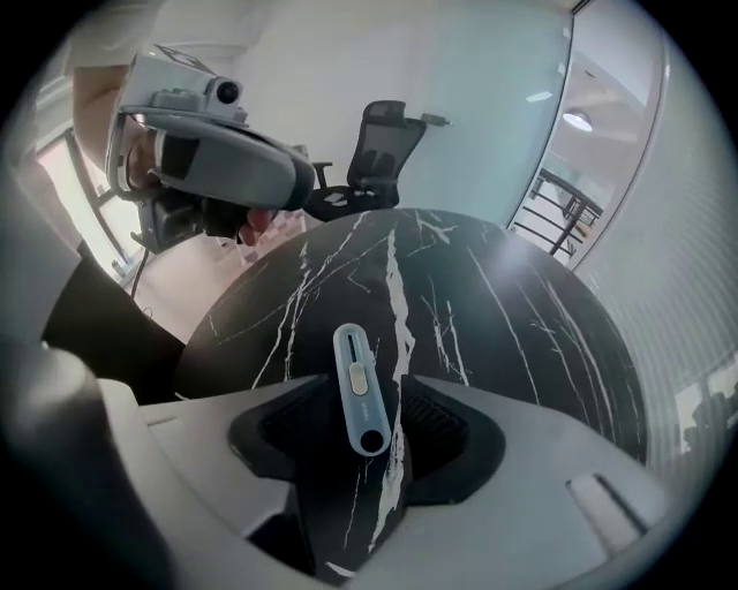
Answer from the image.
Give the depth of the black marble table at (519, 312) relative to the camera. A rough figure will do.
194 millimetres
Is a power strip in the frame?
nope
